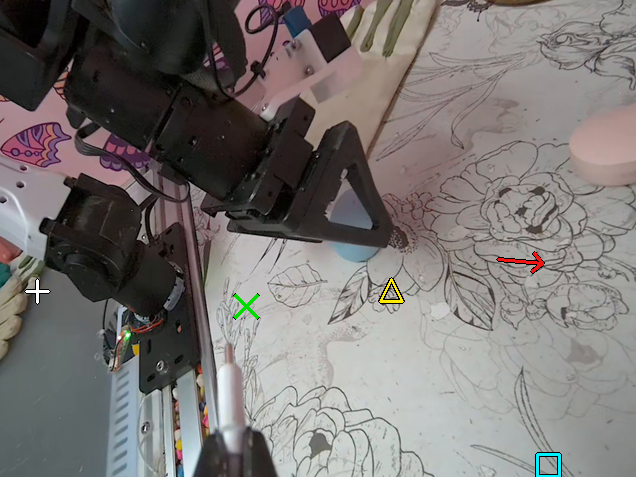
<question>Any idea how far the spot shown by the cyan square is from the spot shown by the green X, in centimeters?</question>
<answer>Approx. 22.9 centimeters.</answer>
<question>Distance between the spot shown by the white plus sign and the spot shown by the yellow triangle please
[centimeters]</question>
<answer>Approx. 61.2 centimeters.</answer>
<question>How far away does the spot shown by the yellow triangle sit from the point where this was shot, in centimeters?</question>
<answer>Approx. 30.3 centimeters.</answer>
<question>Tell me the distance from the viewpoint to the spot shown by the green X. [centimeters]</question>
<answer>Approx. 35.9 centimeters.</answer>
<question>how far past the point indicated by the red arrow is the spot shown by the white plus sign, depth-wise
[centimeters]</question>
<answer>Approx. 32.0 centimeters.</answer>
